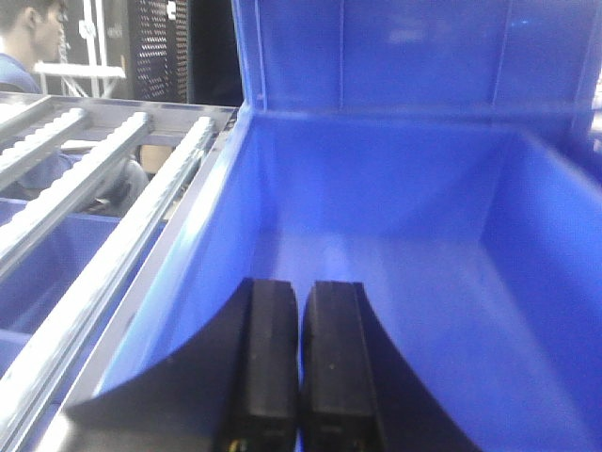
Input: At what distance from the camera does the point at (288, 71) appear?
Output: Approx. 0.589 m
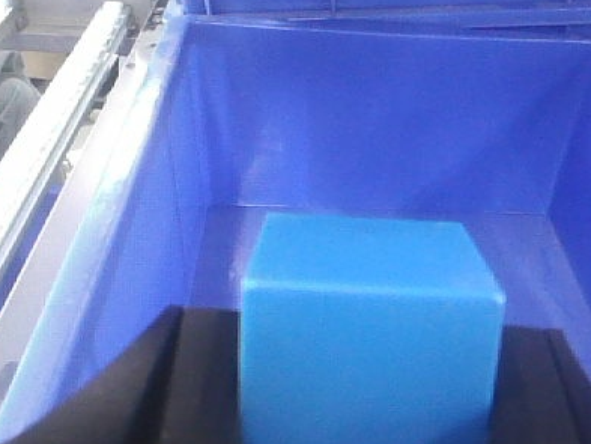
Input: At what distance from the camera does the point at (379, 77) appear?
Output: Approx. 0.596 m
